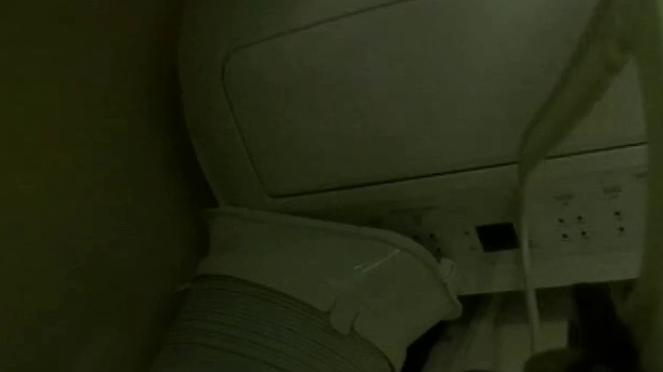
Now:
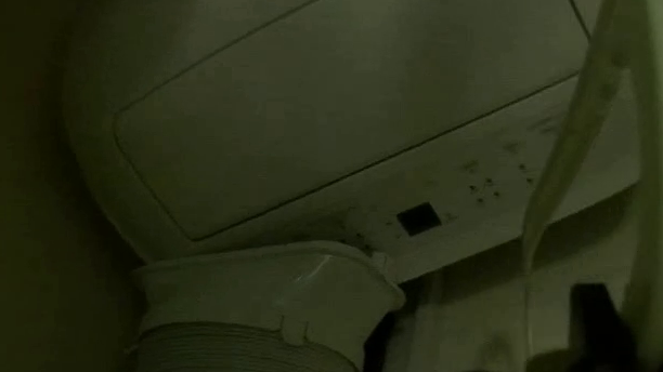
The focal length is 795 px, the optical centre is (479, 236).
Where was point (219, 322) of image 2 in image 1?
[272, 288]
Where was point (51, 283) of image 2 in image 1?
[123, 204]
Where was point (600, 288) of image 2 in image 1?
on the gripper
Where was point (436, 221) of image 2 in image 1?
[514, 243]
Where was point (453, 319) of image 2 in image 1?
[504, 342]
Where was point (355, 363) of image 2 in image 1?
[394, 365]
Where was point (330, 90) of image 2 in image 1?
[444, 84]
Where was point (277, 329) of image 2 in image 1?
[327, 310]
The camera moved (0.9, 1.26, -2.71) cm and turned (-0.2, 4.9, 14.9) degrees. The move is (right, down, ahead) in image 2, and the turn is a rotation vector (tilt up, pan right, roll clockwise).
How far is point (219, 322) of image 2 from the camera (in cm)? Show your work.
Same point in image 1: (272, 288)
Lens distortion: small
Without the rotation = (272, 288) rotated by (0.2, -4.9, -14.9) degrees = (219, 348)
Disparity in y = 348 − 322 = 26 px
Pixels from centre = 348 − 236 = 112 px
Depth = (focal length × move down − pixels from centre × move ahead) ÷ disparity = (795 × 1.26 − 112 × (-2.71)) ÷ 26 = (1001.7 − (-303.52)) ÷ 26 = 1305.22 ÷ 26 = 50.2 cm
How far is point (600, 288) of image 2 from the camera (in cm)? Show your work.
Same point in image 1: it moves with the camera, so can't triangulate
Depth by eye ≈ 16.8 cm
